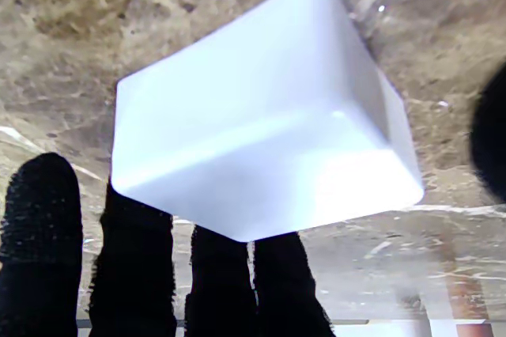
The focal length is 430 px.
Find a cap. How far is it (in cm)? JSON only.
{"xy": [262, 115], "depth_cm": 7.8}
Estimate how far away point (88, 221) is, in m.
0.202
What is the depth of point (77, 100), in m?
0.117
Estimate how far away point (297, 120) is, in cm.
7.5
